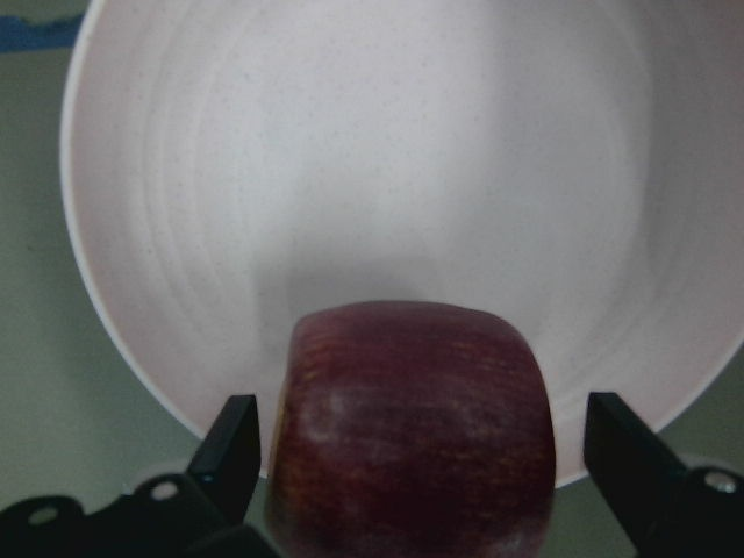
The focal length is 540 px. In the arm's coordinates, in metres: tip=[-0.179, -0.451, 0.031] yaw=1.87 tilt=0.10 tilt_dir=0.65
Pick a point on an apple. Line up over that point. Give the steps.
Apple: at (414, 448)
Spot straight below the gripper: (420, 409)
Error right in the picture ≈ -0.005 m
Error up in the picture ≈ 0.017 m (measured in the arm's xy plane; from this camera angle, the point appears below the landing spot)
Picture right, in the arm's axes = (cos(yaw), sin(yaw)) = (cos(1.87), sin(1.87)) = (-0.295, 0.956)
Picture up, in the arm's axes = (-sin(yaw), cos(yaw)) = (-0.956, -0.295)
Move = error right × picture right + error up × picture up = -0.005 × (-0.295, 0.956) + 0.017 × (-0.956, -0.295) = (-0.015, -0.010) m
Goal = tip + move = (-0.179, -0.451) + (-0.015, -0.010) = (-0.194, -0.461) m
Length of the move = √((-0.015)² + (-0.010)²) = 0.018 m
Lined up already (within 0.02 m)? 0.018 < 0.02, so yes
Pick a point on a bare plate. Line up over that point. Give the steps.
Bare plate: at (277, 162)
Spot straight below the gripper: (420, 409)
Error right in the picture ≈ -0.041 m
Error up in the picture ≈ 0.070 m
Picture right, in the arm's axes = (cos(yaw), sin(yaw)) = (cos(1.87), sin(1.87)) = (-0.295, 0.956)
Picture up, in the arm's axes = (-sin(yaw), cos(yaw)) = (-0.956, -0.295)
Move = error right × picture right + error up × picture up = -0.041 × (-0.295, 0.956) + 0.070 × (-0.956, -0.295) = (-0.055, -0.060) m
Goal = tip + move = (-0.179, -0.451) + (-0.055, -0.060) = (-0.234, -0.511) m
Length of the move = √((-0.055)² + (-0.060)²) = 0.081 m
Lined up already (within 0.02 m)? 0.081 ≥ 0.02, so no
